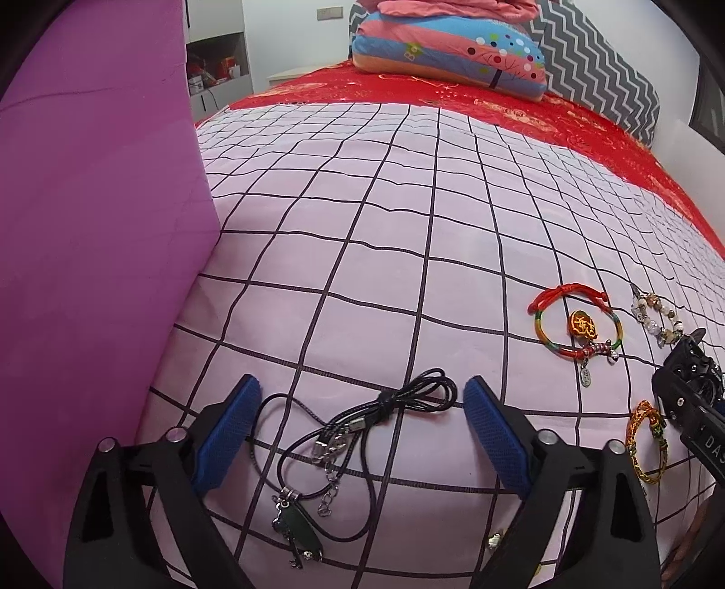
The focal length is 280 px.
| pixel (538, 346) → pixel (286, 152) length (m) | 0.27 |
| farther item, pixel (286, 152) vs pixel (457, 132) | pixel (457, 132) |
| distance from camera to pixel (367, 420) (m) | 0.10 |
